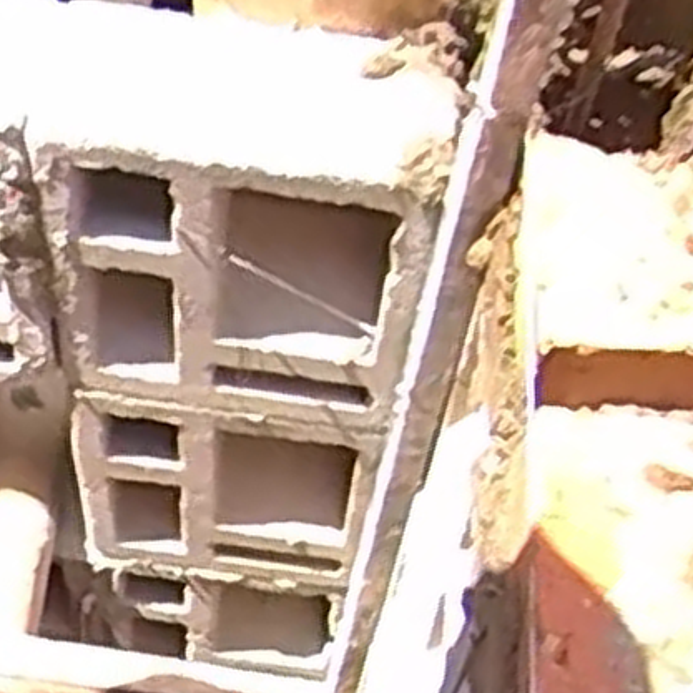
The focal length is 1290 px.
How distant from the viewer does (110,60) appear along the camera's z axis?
0.674 m

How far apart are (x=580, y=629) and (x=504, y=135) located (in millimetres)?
216

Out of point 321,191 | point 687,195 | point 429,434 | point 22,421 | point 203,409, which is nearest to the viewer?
point 687,195

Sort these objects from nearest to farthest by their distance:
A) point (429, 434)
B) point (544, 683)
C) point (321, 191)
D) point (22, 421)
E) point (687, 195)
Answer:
1. point (544, 683)
2. point (687, 195)
3. point (321, 191)
4. point (429, 434)
5. point (22, 421)

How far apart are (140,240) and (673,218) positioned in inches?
10.83

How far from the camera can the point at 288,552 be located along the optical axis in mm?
884

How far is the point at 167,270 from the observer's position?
673 mm

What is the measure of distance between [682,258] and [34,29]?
36.0 centimetres

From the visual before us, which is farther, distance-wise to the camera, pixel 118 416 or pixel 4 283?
pixel 118 416

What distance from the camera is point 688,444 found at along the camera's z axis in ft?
1.446

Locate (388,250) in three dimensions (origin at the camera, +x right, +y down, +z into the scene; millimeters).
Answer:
(20, -47, 643)

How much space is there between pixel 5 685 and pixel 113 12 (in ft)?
1.261

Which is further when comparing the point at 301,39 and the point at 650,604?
the point at 301,39

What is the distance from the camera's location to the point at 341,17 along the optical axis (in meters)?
0.661

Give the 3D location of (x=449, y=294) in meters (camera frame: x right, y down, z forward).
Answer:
(0.047, -0.023, 0.602)

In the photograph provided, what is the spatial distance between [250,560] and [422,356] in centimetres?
30.0

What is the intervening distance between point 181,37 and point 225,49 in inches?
0.91

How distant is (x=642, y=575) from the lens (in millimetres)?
407

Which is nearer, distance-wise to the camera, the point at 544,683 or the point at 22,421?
the point at 544,683

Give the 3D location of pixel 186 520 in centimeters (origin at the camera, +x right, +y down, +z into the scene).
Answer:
(-10.8, 11.8, 86.1)

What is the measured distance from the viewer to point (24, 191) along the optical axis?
2.086 ft

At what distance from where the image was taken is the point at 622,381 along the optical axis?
477 millimetres

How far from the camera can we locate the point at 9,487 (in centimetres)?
87.4
